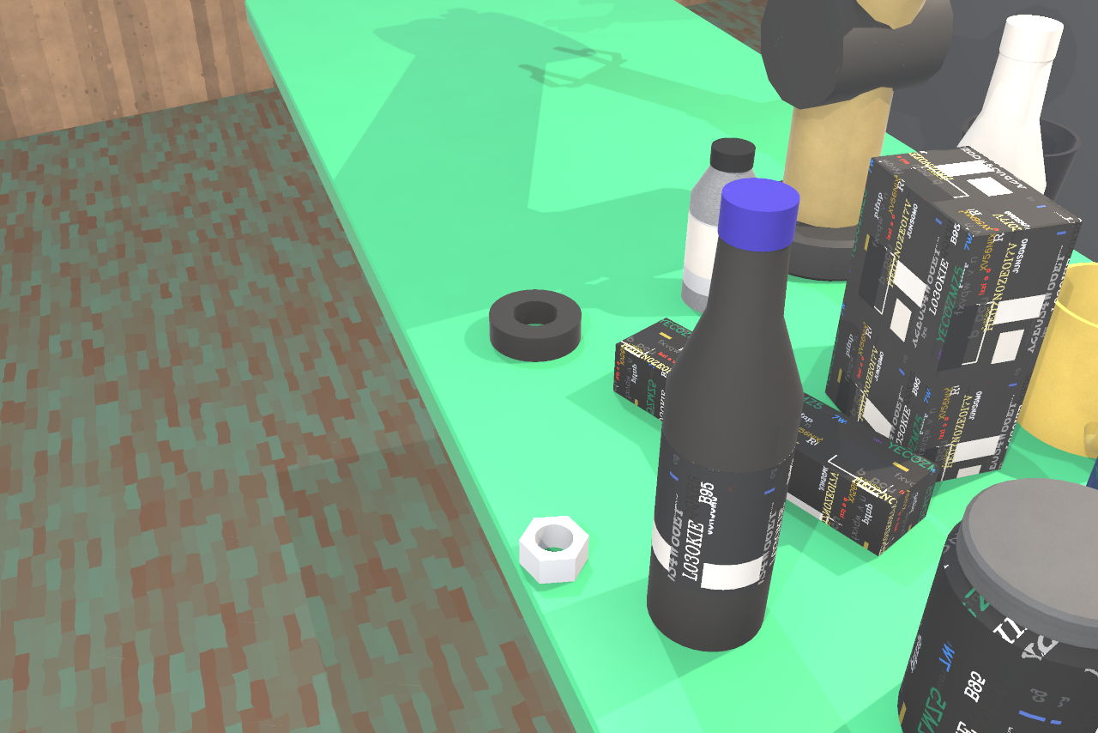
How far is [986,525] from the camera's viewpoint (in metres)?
0.420

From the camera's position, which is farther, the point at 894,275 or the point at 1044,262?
the point at 894,275

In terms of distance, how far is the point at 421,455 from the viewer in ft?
6.328

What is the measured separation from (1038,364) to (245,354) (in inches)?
70.79

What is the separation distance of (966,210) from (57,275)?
2.330m

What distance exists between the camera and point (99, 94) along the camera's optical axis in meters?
3.154

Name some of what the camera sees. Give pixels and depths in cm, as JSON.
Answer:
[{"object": "box", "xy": [947, 305], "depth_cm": 55.2}]

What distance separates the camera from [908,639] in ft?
1.727

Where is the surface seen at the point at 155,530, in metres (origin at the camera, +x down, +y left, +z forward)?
(0.272, 0.654, 1.765)

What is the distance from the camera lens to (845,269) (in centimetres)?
80.4

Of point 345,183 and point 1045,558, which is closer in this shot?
point 1045,558

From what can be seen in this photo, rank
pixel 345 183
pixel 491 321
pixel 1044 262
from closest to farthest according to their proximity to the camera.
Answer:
pixel 1044 262 → pixel 491 321 → pixel 345 183

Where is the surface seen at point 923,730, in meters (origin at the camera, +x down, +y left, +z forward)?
(0.157, -0.161, 0.456)

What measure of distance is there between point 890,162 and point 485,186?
1.421 ft

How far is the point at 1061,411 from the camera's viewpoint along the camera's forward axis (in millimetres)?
638

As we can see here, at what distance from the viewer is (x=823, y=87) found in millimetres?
732

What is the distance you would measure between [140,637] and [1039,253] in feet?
4.667

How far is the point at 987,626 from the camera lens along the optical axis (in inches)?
15.89
